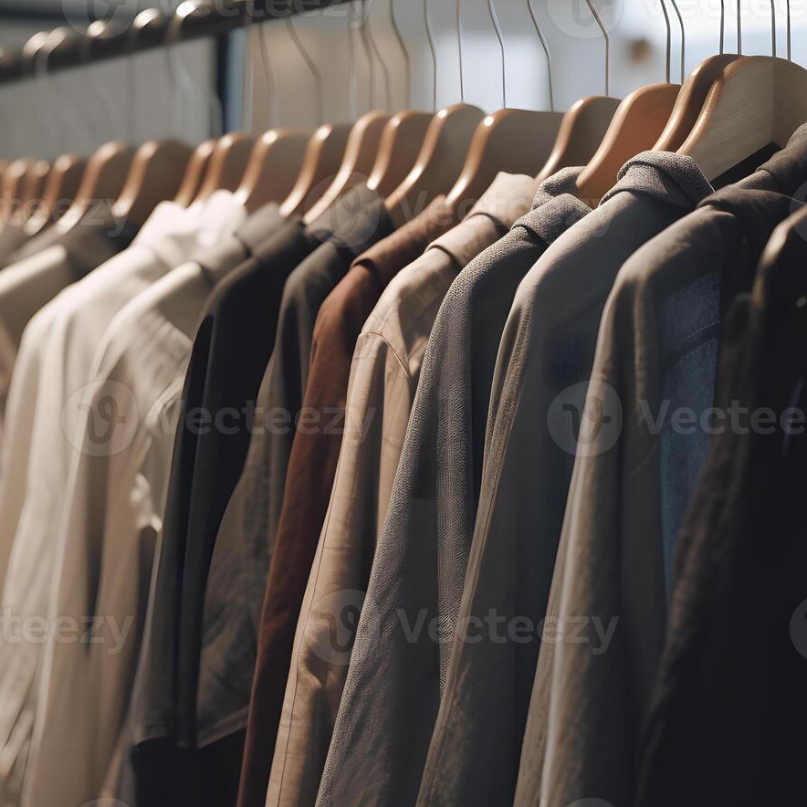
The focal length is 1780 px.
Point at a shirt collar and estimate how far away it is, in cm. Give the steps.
Pixel: (487, 217)
Edge pixels: (448, 254), (530, 177)
Size in pixels = √((530 - 448)² + (254 - 177)²) = 112 px
Physical size ≈ 10.0 cm
Distance = focal length × physical size / size in pixels = 1780 × 10.0 / 112 = 158.9 cm
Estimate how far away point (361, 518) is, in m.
1.540
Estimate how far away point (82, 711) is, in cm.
171.2
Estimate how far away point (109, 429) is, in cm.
173.0
